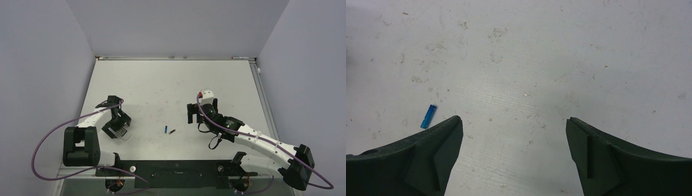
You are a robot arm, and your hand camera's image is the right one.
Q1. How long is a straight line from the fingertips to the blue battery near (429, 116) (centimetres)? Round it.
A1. Something like 22 centimeters.

